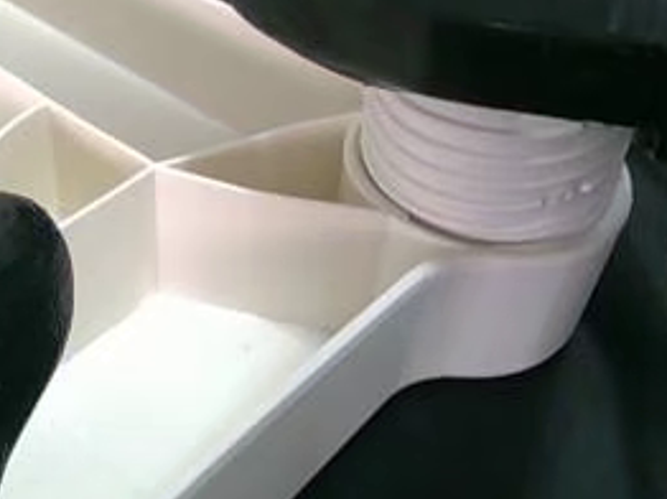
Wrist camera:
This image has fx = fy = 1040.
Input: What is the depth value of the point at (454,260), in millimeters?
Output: About 186 millimeters.
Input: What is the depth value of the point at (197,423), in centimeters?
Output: Around 18.7 centimeters.
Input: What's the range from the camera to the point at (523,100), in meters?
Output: Roughly 0.142 meters.
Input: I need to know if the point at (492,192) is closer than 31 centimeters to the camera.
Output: yes
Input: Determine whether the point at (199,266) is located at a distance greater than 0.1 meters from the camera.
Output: yes
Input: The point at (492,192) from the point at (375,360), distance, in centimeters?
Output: I get 3.5 centimeters.
